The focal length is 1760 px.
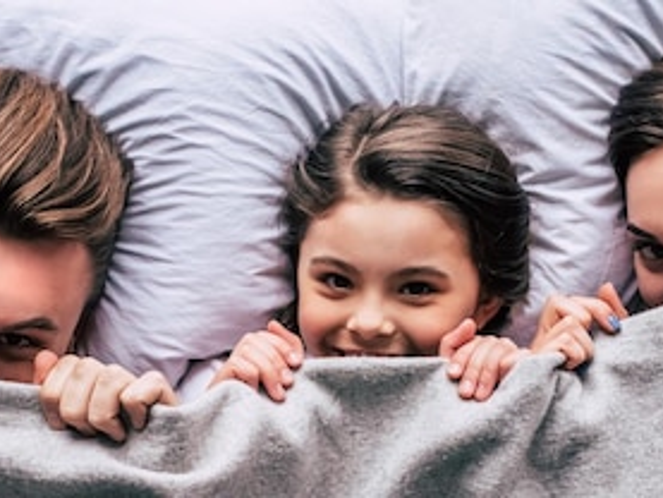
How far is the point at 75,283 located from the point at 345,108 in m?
0.26

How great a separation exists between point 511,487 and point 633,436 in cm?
9

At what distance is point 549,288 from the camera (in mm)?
1330

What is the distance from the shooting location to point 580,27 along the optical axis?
4.42 feet

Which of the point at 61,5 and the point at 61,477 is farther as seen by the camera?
the point at 61,5

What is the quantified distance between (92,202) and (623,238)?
1.32 feet

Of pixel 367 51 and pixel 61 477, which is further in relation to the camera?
pixel 367 51

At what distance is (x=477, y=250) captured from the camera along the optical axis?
1284mm

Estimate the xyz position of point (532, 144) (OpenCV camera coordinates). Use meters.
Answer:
(0.15, -0.08, 1.34)

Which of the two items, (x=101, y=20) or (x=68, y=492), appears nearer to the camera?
(x=68, y=492)

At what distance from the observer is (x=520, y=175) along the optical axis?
1.35m

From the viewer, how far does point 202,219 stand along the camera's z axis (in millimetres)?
1305

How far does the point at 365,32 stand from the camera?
1.38 metres

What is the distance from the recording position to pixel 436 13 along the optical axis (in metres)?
1.38

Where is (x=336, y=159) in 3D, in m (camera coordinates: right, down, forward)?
(0.00, -0.07, 1.29)

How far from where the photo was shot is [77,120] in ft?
4.24

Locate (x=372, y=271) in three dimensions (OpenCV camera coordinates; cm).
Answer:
(3, 2, 125)

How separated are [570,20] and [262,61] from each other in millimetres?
238

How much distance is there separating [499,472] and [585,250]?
0.26m

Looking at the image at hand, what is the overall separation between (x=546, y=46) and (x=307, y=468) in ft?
1.34

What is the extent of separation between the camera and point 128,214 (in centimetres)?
132
